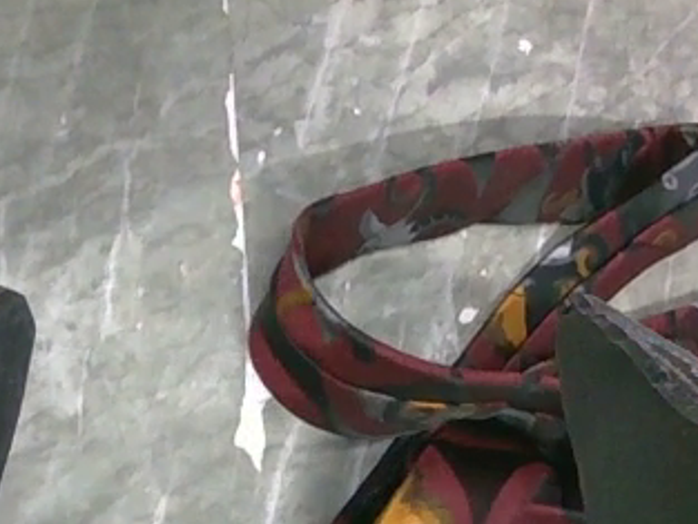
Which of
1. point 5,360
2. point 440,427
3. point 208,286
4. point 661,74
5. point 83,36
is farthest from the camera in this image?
point 661,74

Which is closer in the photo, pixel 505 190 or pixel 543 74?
pixel 505 190

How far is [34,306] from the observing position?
0.243 meters

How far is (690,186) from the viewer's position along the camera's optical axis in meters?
0.352

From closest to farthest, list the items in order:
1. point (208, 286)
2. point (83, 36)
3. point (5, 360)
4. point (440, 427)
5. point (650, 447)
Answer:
point (650, 447) → point (5, 360) → point (83, 36) → point (208, 286) → point (440, 427)

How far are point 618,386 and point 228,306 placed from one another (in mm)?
171

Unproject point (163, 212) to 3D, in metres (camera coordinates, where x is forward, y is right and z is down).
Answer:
(0.261, -0.050, -0.014)

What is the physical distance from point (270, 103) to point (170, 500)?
4.55 inches

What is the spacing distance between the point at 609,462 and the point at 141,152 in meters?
0.168

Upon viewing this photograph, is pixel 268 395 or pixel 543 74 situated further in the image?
pixel 543 74

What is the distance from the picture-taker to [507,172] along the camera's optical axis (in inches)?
12.31

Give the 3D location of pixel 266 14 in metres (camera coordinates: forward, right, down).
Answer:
(0.272, -0.024, -0.071)

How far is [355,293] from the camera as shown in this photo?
0.301 metres

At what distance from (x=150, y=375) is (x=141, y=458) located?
23 millimetres

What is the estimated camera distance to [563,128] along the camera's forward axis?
34.8 cm

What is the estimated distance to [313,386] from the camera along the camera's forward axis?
0.913 ft

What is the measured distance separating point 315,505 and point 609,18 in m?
0.205

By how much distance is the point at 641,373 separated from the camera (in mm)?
111

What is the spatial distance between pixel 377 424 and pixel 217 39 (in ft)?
0.397

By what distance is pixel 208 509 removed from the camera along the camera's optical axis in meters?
0.280

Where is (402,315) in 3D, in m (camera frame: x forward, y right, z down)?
(0.313, 0.017, 0.017)

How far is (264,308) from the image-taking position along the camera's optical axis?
0.277 meters
